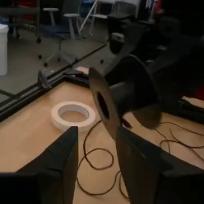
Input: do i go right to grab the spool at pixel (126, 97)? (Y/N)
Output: Y
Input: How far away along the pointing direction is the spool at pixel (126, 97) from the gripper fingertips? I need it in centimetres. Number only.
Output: 3.9
